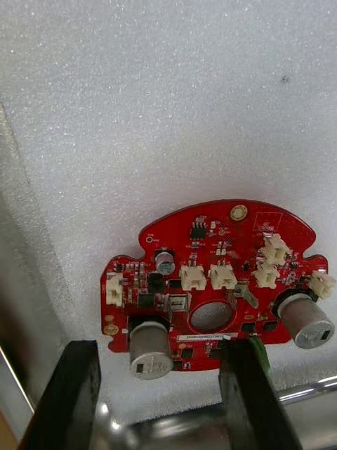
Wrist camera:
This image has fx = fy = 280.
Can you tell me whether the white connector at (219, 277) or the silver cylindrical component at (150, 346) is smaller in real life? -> the white connector
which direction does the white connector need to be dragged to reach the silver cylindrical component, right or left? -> left
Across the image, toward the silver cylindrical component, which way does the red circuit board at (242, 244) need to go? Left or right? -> left
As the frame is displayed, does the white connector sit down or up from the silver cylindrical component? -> up
